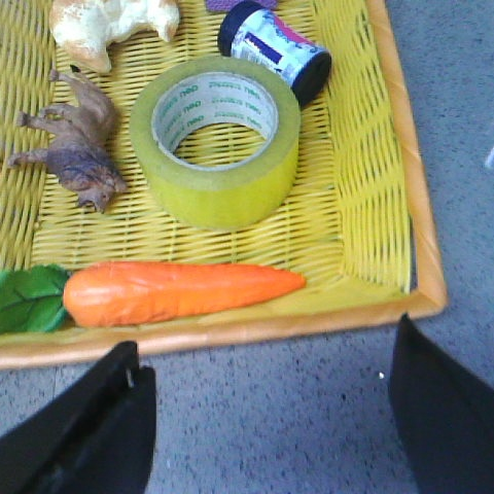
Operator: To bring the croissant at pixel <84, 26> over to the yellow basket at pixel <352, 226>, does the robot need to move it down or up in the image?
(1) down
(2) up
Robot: 1
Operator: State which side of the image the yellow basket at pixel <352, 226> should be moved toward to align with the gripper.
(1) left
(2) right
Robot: 1
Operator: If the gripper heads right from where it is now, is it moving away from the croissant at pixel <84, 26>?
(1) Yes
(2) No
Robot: 1
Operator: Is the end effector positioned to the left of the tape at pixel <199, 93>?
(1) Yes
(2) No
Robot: 2
